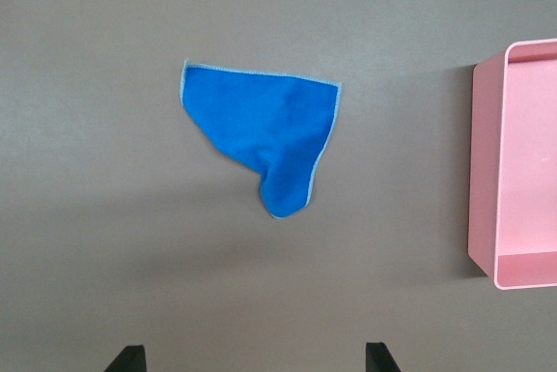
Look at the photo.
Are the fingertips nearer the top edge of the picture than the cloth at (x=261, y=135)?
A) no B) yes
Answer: A
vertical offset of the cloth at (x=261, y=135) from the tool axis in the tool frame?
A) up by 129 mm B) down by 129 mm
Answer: A
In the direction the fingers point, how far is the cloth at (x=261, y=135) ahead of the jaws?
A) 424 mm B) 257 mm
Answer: A
